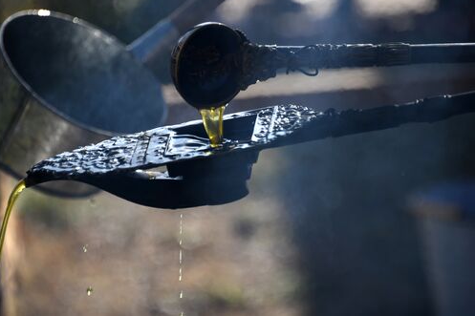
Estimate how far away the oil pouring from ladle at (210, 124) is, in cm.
546.2
